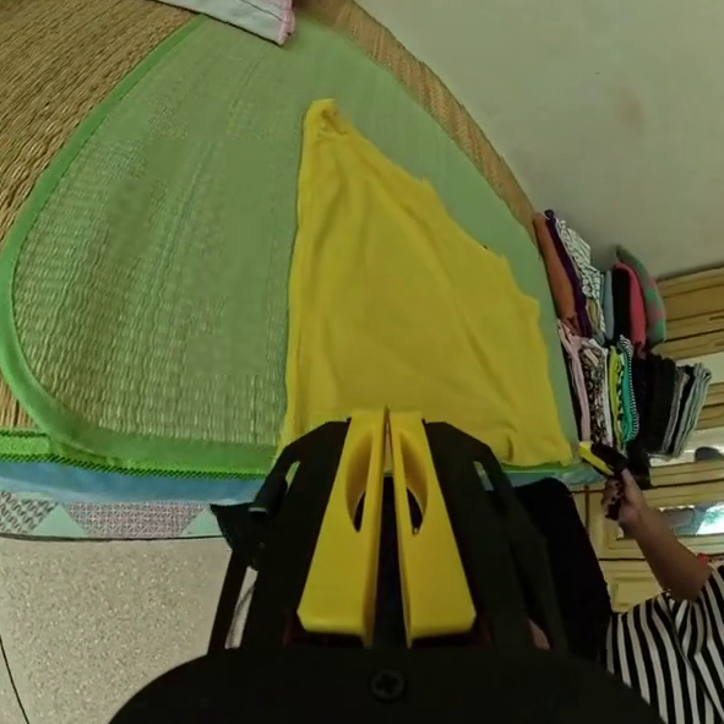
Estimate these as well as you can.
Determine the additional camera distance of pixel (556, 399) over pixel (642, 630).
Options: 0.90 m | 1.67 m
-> 0.90 m
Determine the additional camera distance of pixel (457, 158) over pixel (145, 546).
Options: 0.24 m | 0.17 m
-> 0.17 m
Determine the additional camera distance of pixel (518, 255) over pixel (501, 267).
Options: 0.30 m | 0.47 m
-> 0.30 m
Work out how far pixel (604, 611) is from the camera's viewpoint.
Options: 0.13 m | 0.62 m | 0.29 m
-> 0.62 m
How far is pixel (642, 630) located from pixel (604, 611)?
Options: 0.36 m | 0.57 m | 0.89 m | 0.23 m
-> 0.23 m
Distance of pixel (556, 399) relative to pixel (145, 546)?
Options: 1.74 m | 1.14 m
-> 1.74 m
